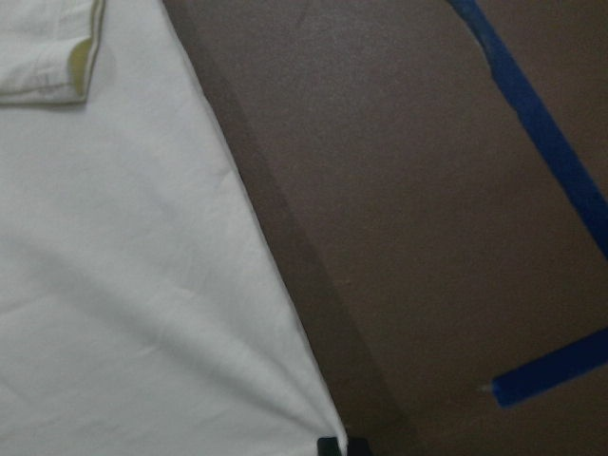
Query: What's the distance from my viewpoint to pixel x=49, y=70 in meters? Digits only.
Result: 0.204
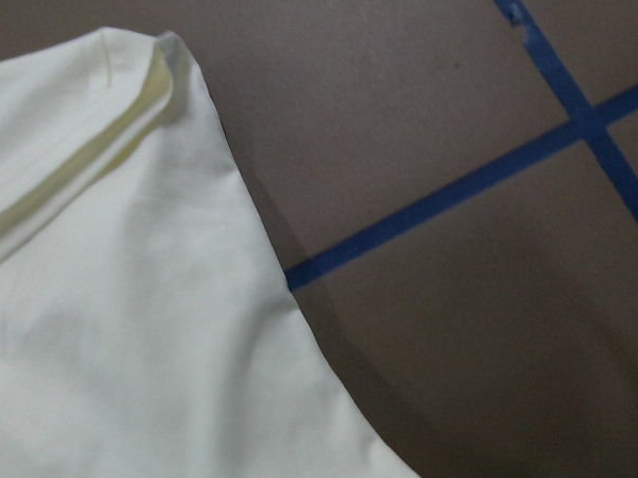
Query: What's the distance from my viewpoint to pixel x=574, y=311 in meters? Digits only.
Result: 0.200
